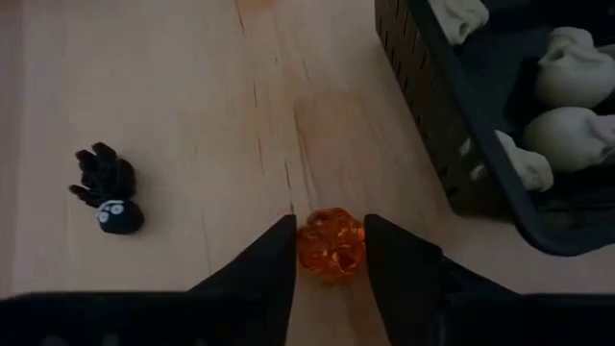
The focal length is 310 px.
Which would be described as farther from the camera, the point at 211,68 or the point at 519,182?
the point at 211,68

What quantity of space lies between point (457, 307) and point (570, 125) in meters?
0.088

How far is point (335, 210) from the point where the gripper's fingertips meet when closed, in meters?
0.007

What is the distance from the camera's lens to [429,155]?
0.118 m

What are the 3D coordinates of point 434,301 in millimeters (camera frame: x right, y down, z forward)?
(25, 25, 62)

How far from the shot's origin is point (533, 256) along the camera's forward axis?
0.355 ft

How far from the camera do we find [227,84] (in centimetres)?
13.0

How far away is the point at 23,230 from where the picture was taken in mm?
113

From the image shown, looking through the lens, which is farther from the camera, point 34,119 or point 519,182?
point 34,119

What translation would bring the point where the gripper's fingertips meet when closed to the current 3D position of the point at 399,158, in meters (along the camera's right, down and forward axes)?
(0.024, -0.026, 0.010)

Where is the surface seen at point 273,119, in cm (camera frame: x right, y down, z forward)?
(-1.5, -2.3, 12.5)

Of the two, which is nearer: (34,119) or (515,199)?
(515,199)

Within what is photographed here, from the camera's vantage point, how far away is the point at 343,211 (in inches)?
4.31

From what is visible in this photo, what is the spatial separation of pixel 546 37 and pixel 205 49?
0.148 meters

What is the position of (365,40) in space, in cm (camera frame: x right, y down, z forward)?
(2.5, -5.9, 13.6)

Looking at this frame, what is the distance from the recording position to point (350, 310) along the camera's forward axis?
0.104m

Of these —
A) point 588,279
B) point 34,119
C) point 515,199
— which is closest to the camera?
point 515,199

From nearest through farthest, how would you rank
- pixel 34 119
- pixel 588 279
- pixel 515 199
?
pixel 515 199
pixel 588 279
pixel 34 119

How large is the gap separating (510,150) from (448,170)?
0.82 inches

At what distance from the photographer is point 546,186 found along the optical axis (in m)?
0.099

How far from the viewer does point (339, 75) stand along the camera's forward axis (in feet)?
0.430

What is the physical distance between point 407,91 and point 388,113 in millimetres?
12

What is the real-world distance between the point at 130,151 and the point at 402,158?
0.106m

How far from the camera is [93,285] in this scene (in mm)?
107

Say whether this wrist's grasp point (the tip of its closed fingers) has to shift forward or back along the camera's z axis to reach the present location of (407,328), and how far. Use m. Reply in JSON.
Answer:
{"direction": "back", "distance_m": 0.036}

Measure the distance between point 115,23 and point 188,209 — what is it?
0.316 ft

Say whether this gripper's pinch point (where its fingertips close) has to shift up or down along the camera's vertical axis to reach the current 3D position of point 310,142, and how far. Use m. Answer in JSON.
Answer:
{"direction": "up", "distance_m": 0.032}
